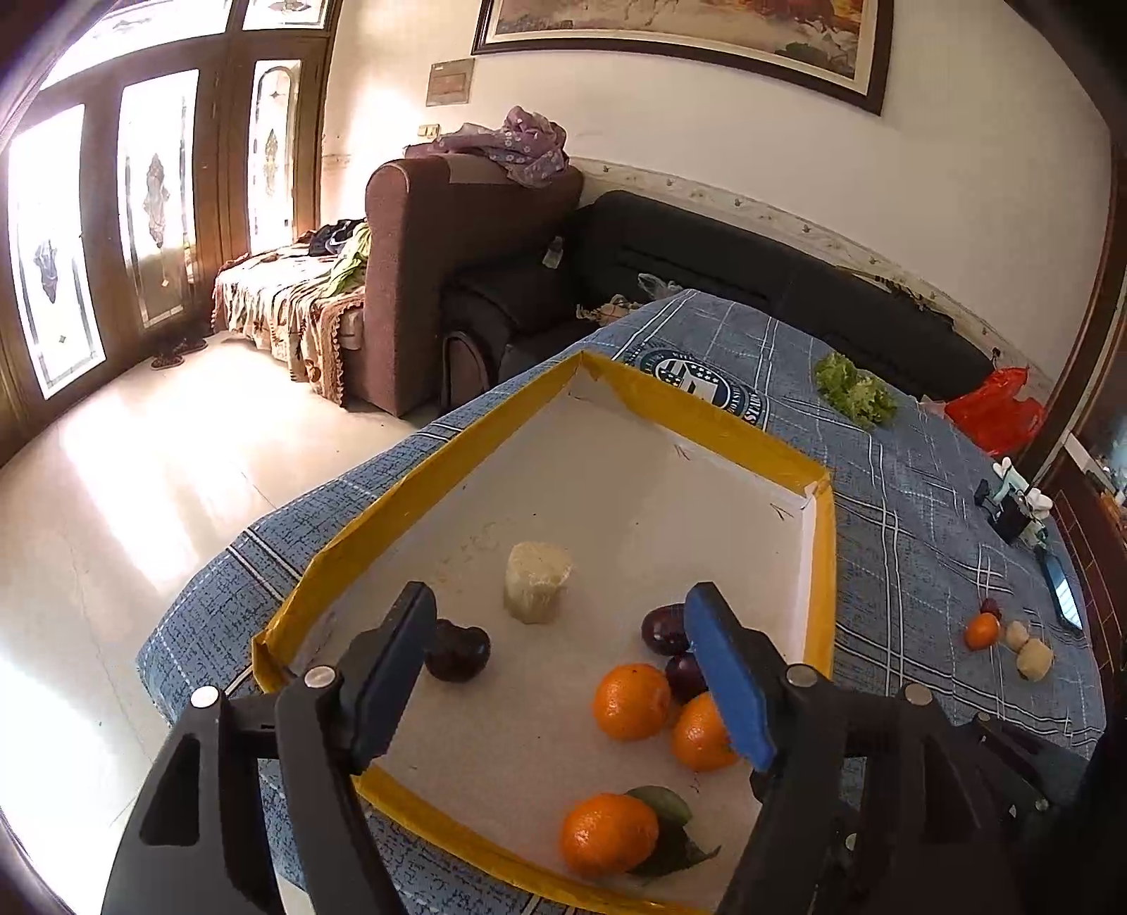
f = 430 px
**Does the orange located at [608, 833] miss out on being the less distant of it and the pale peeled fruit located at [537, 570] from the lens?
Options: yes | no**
no

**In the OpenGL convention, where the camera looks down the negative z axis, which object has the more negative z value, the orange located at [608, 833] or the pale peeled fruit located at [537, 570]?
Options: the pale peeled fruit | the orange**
the pale peeled fruit

